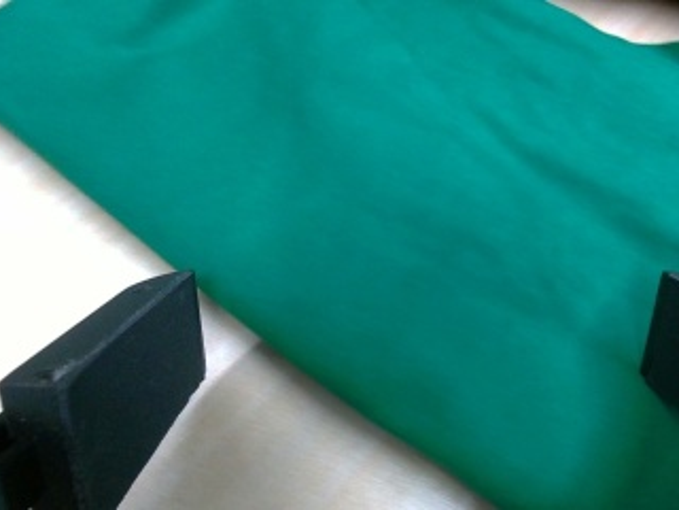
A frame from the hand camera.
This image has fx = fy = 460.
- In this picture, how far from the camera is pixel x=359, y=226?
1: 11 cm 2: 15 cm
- 1
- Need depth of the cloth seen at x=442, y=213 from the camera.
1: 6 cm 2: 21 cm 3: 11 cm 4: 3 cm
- 3
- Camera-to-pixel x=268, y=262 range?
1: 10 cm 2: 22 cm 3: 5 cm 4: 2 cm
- 1
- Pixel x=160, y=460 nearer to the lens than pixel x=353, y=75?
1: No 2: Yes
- 2
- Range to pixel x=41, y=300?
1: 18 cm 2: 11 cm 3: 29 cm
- 2
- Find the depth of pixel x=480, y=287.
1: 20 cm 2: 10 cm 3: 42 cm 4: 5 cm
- 2
